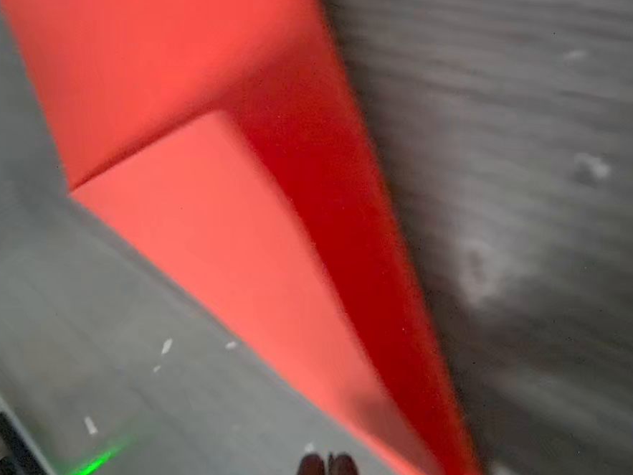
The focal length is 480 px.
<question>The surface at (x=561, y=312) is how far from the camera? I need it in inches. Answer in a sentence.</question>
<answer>The surface at (x=561, y=312) lies at roughly 3.1 inches from the camera.</answer>
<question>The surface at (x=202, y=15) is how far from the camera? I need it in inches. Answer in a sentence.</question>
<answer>The surface at (x=202, y=15) lies at roughly 3.7 inches from the camera.</answer>
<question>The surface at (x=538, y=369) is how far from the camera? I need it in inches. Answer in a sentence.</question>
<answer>The surface at (x=538, y=369) lies at roughly 3.3 inches from the camera.</answer>
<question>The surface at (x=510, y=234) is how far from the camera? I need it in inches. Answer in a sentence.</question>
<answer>The surface at (x=510, y=234) lies at roughly 3.1 inches from the camera.</answer>
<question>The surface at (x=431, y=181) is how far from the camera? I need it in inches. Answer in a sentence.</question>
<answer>The surface at (x=431, y=181) lies at roughly 3.3 inches from the camera.</answer>
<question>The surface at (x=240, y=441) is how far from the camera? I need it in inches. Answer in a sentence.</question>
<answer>The surface at (x=240, y=441) lies at roughly 6.4 inches from the camera.</answer>
